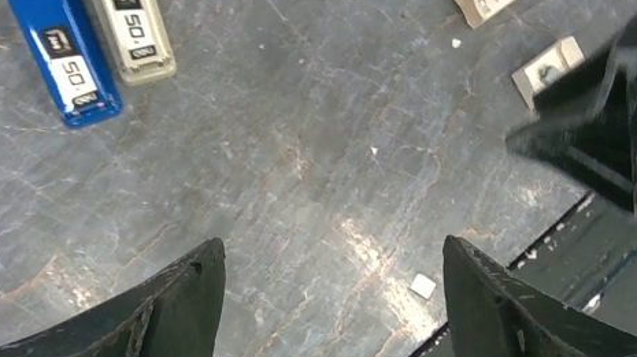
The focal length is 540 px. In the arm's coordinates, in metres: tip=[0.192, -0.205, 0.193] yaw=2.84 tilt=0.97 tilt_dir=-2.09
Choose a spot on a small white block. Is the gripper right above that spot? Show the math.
Small white block: at (421, 285)
Spot straight below the gripper: (244, 233)
Error right in the picture ≈ 0.118 m
Error up in the picture ≈ -0.037 m
Picture right, in the arm's axes = (cos(yaw), sin(yaw)) = (cos(2.84), sin(2.84)) = (-0.955, 0.297)
Picture up, in the arm's axes = (-sin(yaw), cos(yaw)) = (-0.297, -0.955)
Move = error right × picture right + error up × picture up = 0.118 × (-0.955, 0.297) + (-0.037) × (-0.297, -0.955) = (-0.102, 0.070) m
Target = tip + move = (0.192, -0.205) + (-0.102, 0.070) = (0.090, -0.135) m
Distance to move = √((-0.102)² + 0.070²) = 0.124 m
Lined up (within 0.02 m)? 0.124 ≥ 0.02, so no
